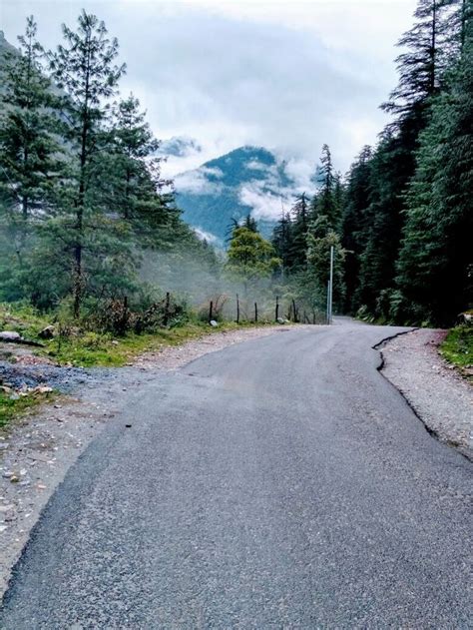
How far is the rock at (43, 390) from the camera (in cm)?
579.7
